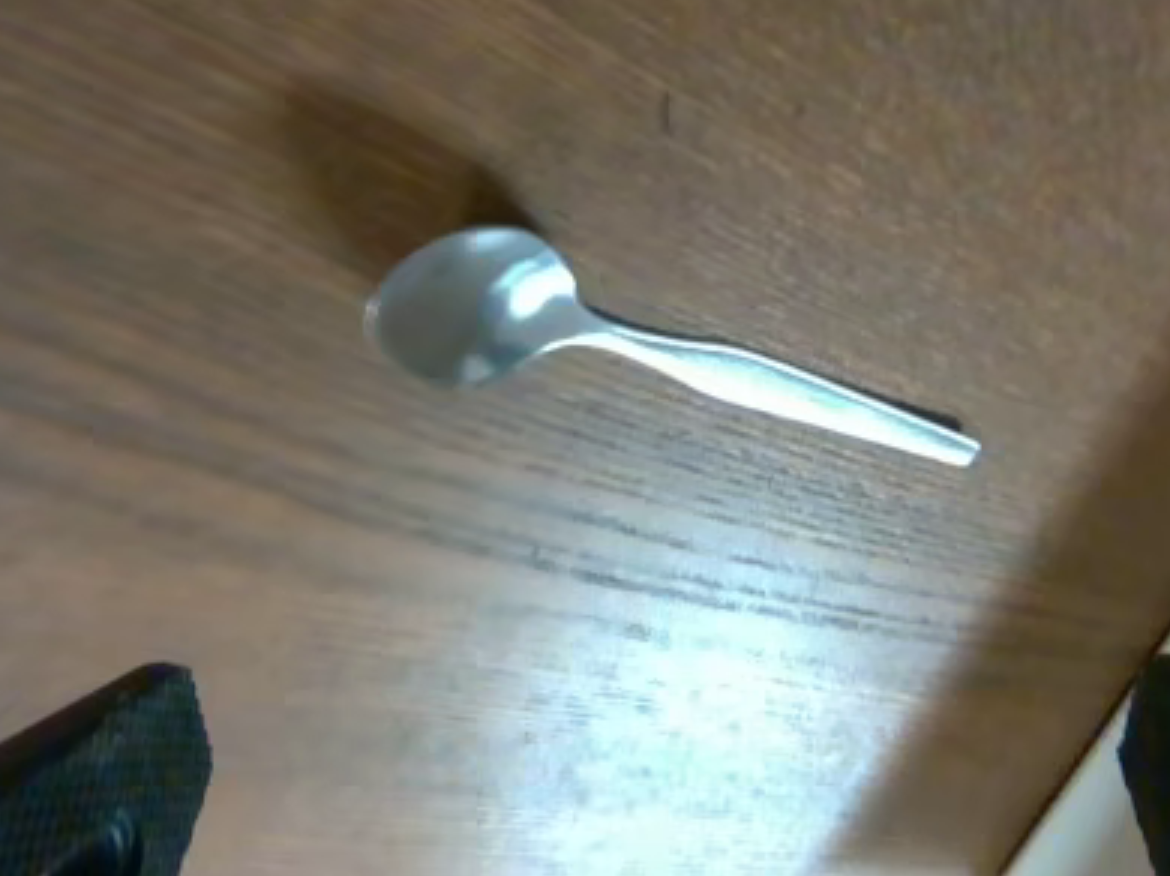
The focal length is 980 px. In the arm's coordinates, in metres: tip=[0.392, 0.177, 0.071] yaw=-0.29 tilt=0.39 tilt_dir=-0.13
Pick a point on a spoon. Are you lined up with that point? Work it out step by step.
Spoon: at (478, 307)
Spot straight below the gripper: (484, 393)
Error right in the picture ≈ -0.001 m
Error up in the picture ≈ 0.016 m
Picture right, in the arm's axes = (cos(yaw), sin(yaw)) = (cos(-0.29), sin(-0.29)) = (0.958, -0.286)
Picture up, in the arm's axes = (-sin(yaw), cos(yaw)) = (0.286, 0.958)
Move = error right × picture right + error up × picture up = -0.001 × (0.958, -0.286) + 0.016 × (0.286, 0.958) = (0.004, 0.016) m
Goal = tip + move = (0.392, 0.177) + (0.004, 0.016) = (0.396, 0.193) m
Distance to move = √(0.004² + 0.016²) = 0.016 m
Lined up (within 0.02 m)? 0.016 < 0.02, so yes
